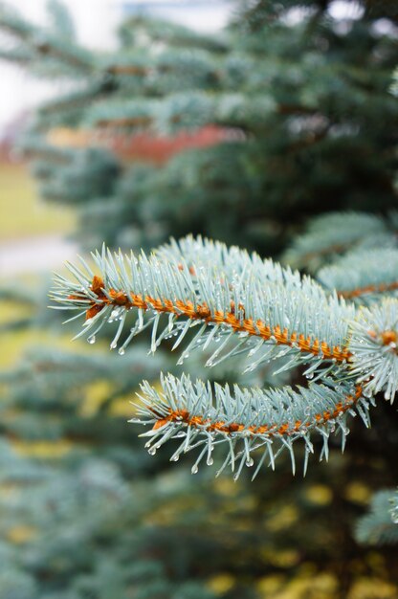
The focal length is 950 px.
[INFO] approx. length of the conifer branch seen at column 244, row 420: 4.1 in.
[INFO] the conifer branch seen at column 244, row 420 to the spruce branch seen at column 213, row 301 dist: 2.1 in.
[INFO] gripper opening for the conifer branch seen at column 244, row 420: 1.5 in.
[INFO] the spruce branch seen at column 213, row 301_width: 2.1 in.
